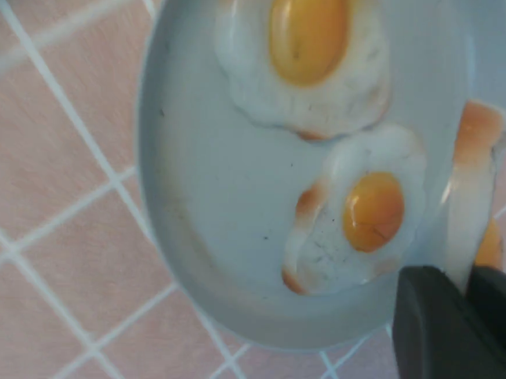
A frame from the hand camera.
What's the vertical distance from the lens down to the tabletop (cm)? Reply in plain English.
It's 17.8 cm up.
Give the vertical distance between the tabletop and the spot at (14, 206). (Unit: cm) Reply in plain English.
Its height is 0.0 cm.
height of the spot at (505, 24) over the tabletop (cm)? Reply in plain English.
It's 1.9 cm up.
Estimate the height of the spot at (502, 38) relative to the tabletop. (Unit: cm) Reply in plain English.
It's 1.8 cm up.
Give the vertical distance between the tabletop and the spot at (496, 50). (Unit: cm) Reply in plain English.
Its height is 1.7 cm.
